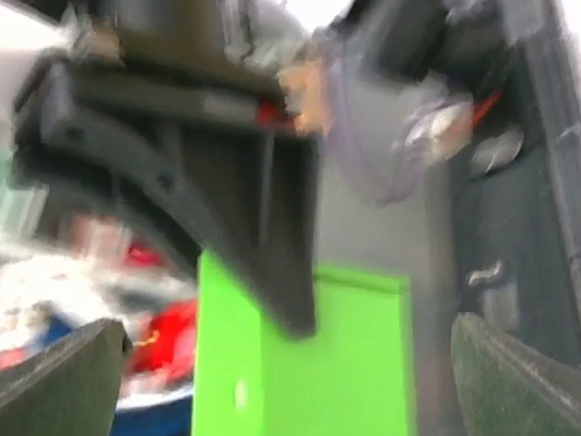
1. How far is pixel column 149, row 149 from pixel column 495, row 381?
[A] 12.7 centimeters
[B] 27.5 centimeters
[A]
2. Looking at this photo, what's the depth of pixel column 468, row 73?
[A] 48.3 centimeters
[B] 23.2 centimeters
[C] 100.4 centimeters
[A]
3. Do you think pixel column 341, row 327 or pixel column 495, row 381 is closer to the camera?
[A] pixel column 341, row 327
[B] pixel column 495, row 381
[B]
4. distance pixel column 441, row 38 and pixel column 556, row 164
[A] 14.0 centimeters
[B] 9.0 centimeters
[A]
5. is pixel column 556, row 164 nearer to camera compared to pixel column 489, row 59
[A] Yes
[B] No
[A]
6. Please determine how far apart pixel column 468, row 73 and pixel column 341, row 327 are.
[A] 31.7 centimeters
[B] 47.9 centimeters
[A]
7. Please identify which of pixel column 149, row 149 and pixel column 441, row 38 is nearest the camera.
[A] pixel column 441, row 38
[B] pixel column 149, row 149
[B]
